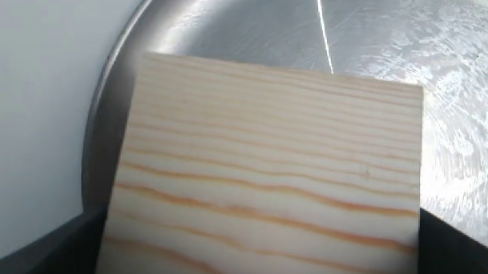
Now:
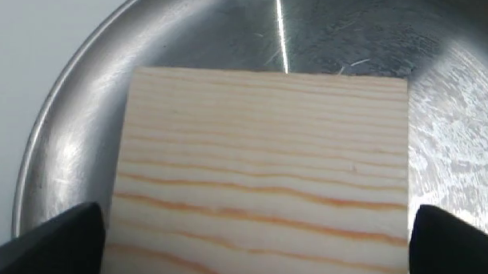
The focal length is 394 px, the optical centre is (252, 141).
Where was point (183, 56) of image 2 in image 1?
[252, 9]
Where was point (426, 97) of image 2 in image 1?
[486, 86]
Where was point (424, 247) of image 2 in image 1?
on the gripper
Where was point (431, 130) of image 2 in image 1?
[483, 119]
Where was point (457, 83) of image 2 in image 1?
out of view
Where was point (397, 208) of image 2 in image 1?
moved
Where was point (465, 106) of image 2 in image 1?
out of view
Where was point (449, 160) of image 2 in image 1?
out of view
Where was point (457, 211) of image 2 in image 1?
out of view
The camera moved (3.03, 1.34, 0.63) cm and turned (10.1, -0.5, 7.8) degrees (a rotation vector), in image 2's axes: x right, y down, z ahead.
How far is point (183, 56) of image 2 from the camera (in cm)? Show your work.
Match in image 1: (252, 9)
Lens distortion: small
Without the rotation = (252, 9) rotated by (-10.1, 0.5, -7.8) degrees = (243, 83)
Parallax in x = 243 - 183 = 60 px
Pixels from centre = 243 - 252 = -9 px
Depth = (focal length * move right - pixels from centre * move ahead) / parallax = (394 * 3.03 - (-9) * 0.63) / 60 = (1193.82 - (-5.67)) / 60 = 1199.49 / 60 = 20.0 cm
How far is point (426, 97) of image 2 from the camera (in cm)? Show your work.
Match in image 1: (486, 86)
Lens distortion: small
Without the rotation = (486, 86) rotated by (-10.1, 0.5, -7.8) degrees = (482, 124)
Parallax in x = 482 - 426 = 56 px
Pixels from centre = 482 - 252 = 230 px
Depth = (focal length * move right - pixels from centre * move ahead) / parallax = (394 * 3.03 - 230 * 0.63) / 56 = (1193.82 - 144.9) / 56 = 1048.92 / 56 = 18.7 cm
